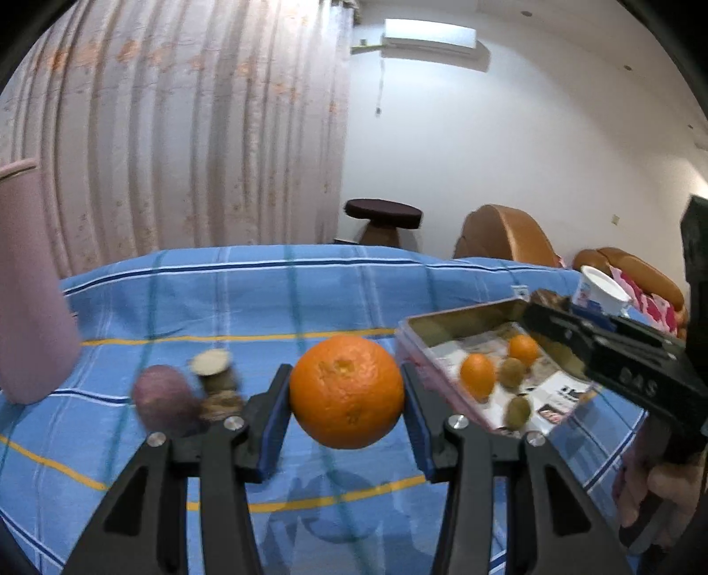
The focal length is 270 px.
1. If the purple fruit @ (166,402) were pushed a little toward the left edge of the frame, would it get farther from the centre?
yes
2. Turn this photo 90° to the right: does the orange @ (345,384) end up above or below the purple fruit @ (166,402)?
below
